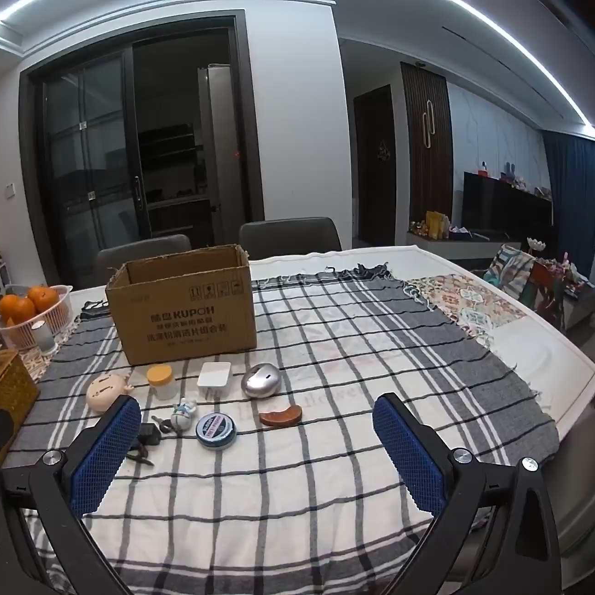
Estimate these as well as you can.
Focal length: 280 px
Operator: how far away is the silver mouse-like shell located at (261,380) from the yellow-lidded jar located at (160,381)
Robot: ~5.5 in.
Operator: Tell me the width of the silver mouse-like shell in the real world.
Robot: ~2.3 in.
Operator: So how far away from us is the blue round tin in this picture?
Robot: ~12.4 in.
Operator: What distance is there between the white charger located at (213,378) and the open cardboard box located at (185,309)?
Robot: ~4.5 in.
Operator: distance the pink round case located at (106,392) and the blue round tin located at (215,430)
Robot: ~6.9 in.
